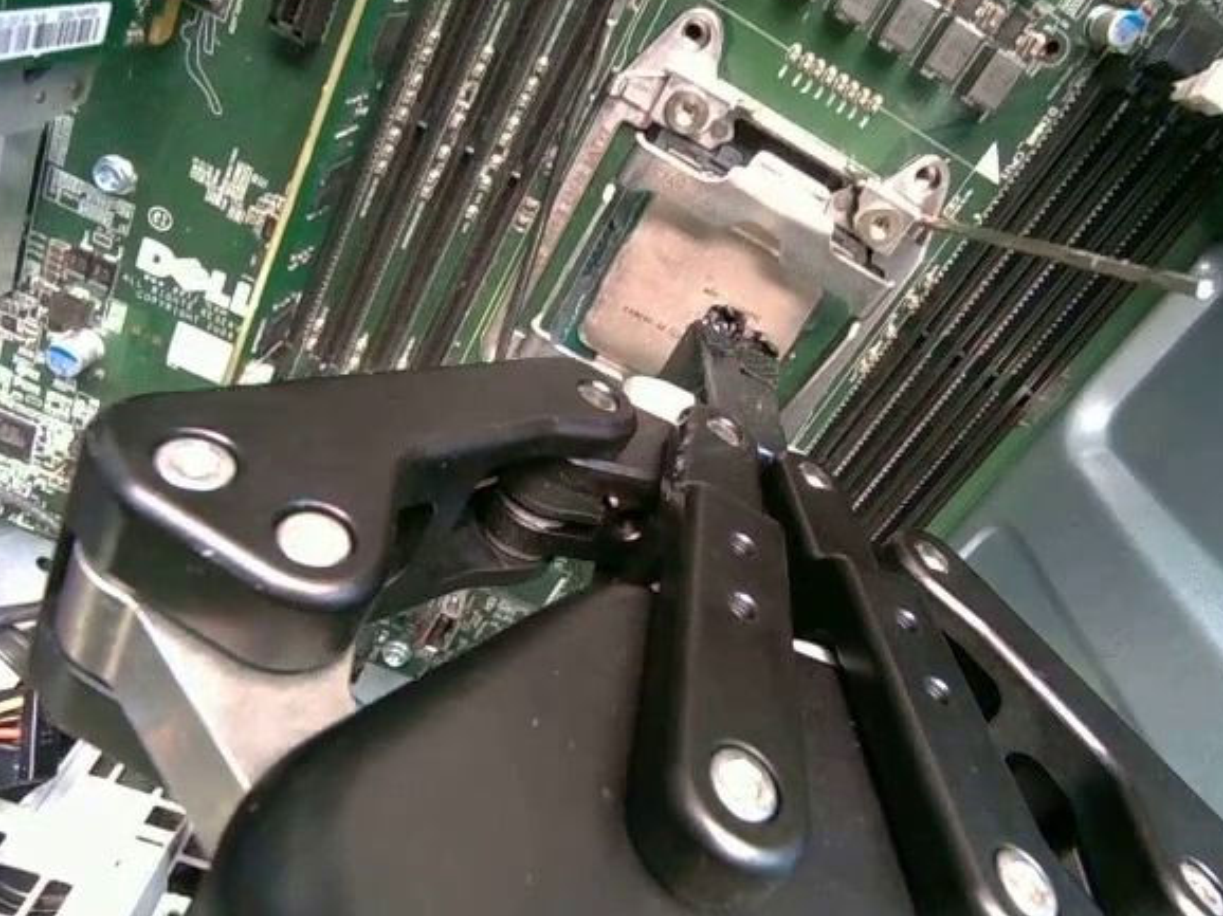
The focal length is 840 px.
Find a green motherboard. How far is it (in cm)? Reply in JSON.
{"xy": [360, 144], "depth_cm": 16.4}
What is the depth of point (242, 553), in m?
0.06
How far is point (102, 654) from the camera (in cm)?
7.0
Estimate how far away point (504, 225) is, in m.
0.18
